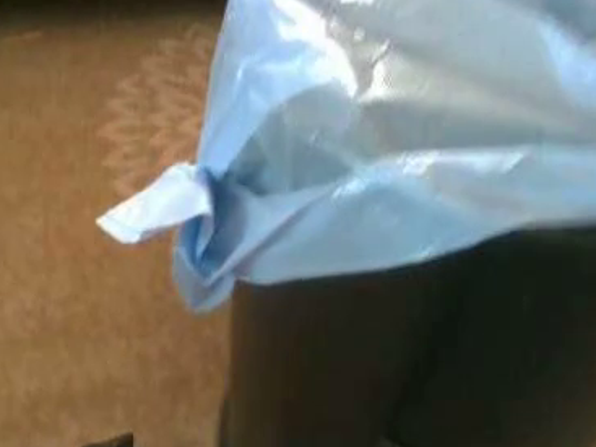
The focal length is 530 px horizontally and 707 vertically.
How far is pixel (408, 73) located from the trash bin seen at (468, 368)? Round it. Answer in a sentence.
From pixel (408, 73) to the trash bin seen at (468, 368) it is 9 centimeters.
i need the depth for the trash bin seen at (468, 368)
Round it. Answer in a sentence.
From the viewpoint of this photo, the trash bin seen at (468, 368) is 22 centimeters away.
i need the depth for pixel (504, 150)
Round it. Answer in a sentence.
From the viewpoint of this photo, pixel (504, 150) is 19 centimeters away.
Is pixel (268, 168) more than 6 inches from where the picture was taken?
yes
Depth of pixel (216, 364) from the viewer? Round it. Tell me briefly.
The camera sees pixel (216, 364) at a depth of 45 centimeters.
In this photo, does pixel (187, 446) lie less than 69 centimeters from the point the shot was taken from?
yes
